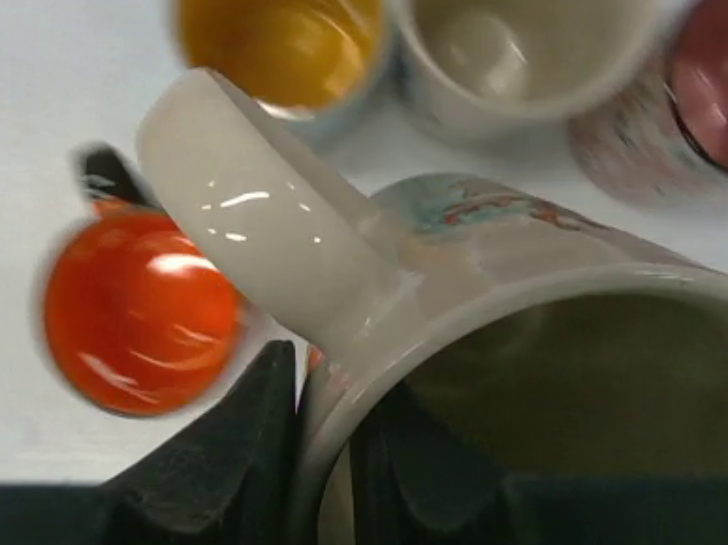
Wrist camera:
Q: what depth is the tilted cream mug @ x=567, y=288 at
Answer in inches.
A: about 3.8 in
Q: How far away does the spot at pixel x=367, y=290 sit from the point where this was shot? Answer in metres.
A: about 0.113 m
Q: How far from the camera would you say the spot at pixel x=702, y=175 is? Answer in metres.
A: about 0.294 m
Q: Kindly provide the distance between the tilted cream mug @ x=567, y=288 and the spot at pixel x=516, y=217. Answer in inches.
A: about 1.7 in
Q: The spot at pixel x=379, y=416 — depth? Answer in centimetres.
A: about 10.1 cm
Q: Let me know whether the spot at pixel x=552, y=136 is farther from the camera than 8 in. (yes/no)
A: yes
